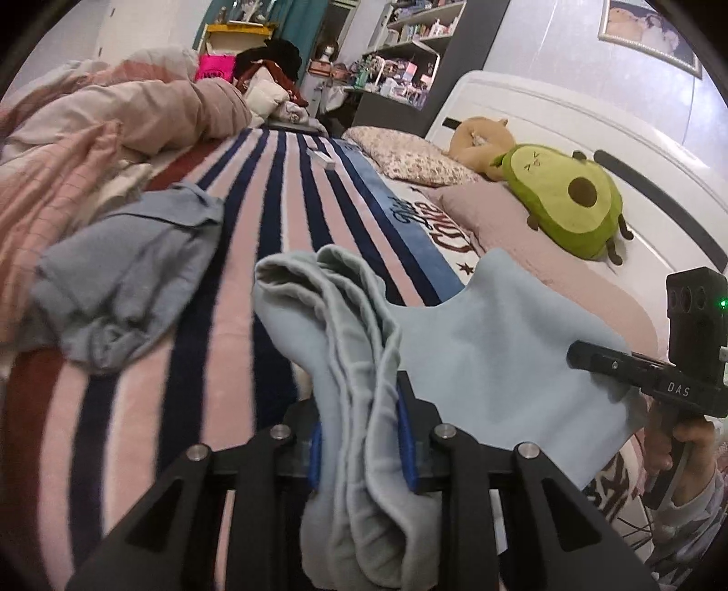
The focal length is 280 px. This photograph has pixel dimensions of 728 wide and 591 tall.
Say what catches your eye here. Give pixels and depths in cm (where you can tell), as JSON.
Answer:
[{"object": "avocado plush", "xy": [564, 196], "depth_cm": 50.3}, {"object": "grey-blue garment", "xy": [132, 273], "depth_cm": 16.5}, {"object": "pale blue fleece pants", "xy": [492, 346], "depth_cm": 18.4}, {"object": "striped blanket", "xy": [282, 191], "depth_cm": 48.1}, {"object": "white headboard", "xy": [569, 123]}]

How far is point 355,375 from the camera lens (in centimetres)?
10.0

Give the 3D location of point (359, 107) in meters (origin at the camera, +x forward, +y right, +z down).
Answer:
(1.102, -0.010, -0.959)

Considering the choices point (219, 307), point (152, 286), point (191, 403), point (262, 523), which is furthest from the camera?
point (219, 307)

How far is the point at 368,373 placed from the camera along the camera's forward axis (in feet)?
0.34

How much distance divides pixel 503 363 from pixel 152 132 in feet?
2.31

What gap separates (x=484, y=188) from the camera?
2.079ft

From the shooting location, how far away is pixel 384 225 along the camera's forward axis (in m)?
0.48

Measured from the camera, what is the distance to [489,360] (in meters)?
0.18

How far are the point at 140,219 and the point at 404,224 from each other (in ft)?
1.46

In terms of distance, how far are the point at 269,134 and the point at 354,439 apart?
1103 mm

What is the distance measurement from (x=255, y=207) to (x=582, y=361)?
458 millimetres

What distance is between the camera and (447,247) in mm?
492

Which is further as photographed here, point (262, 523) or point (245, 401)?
point (245, 401)

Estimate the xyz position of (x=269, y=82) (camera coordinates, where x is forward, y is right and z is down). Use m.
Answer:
(1.258, -0.582, -1.401)

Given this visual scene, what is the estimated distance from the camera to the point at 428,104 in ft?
3.77

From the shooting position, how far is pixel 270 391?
18.8 cm

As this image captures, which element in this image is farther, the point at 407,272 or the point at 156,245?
the point at 407,272
